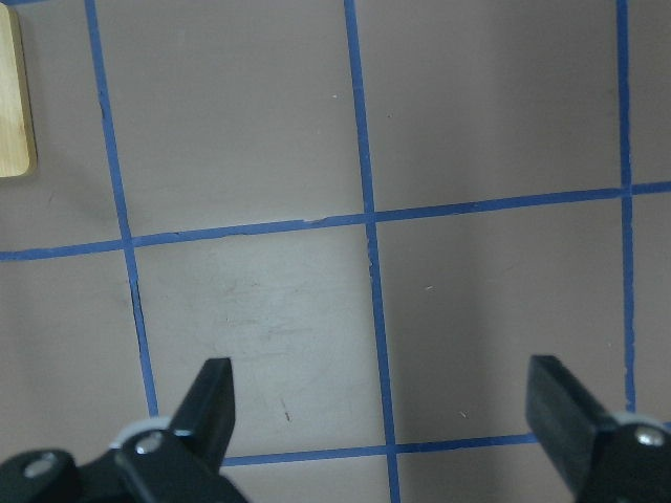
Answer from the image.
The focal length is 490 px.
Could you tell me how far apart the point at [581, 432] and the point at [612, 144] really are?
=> 41.2 centimeters
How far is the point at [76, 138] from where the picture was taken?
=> 46.7 centimeters
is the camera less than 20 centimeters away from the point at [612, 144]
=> no
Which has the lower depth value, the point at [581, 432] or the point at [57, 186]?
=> the point at [581, 432]
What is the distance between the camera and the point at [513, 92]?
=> 44.6 centimeters
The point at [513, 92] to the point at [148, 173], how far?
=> 34.9 centimeters
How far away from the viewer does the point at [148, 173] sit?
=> 46.9 centimeters
